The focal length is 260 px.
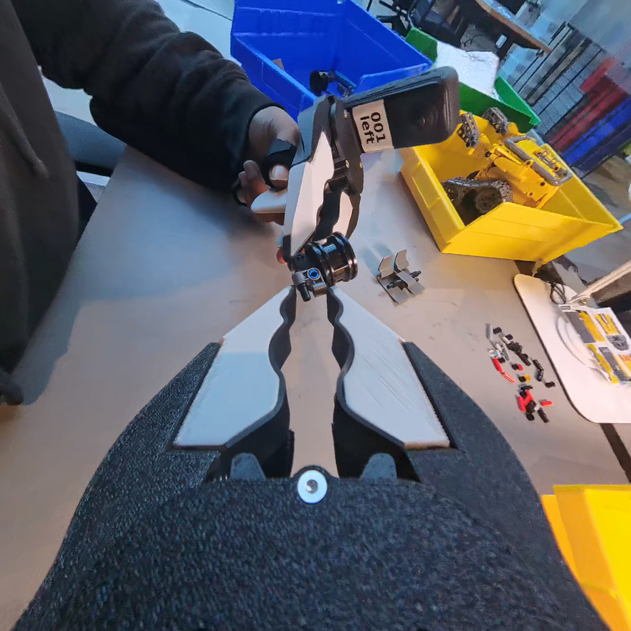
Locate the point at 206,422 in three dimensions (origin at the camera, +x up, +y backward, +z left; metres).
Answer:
(-0.027, -0.067, 0.028)

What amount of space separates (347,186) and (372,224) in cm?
15.0

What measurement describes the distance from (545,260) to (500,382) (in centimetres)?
31.1

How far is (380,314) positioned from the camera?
296 mm

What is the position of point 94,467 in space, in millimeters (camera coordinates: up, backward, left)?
(-92, -160, 133)

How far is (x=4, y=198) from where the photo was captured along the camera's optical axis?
153 mm

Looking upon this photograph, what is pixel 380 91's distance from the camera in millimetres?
209

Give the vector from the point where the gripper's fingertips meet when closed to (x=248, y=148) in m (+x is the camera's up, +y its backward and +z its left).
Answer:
(0.148, -0.104, 0.065)

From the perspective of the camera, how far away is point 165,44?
0.241 metres

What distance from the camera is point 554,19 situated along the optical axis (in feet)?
12.266

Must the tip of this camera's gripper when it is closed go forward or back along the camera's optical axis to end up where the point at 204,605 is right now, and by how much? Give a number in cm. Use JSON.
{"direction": "back", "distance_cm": 11.4}

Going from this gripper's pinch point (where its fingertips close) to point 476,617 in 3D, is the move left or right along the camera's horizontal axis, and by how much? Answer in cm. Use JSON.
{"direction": "right", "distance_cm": 2.3}

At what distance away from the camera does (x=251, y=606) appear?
38 millimetres

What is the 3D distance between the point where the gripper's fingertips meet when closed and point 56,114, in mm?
458

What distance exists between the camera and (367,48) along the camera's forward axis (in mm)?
519

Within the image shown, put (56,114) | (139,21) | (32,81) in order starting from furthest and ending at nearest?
(56,114) → (139,21) → (32,81)

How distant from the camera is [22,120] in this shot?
0.175 metres

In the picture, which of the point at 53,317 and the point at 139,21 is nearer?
the point at 53,317

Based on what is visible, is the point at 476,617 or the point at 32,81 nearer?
the point at 476,617

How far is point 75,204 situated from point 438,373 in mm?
297

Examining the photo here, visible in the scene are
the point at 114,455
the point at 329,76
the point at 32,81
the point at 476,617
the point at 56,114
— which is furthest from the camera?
the point at 329,76

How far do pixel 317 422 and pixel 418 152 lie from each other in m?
0.418

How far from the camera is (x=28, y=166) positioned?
176 mm

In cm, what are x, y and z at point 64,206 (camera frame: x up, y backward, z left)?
(8.5, -20.6, 19.5)

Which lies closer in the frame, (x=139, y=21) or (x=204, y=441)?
(x=204, y=441)

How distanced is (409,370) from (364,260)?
262 mm

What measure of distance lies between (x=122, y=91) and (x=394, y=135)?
0.262 metres
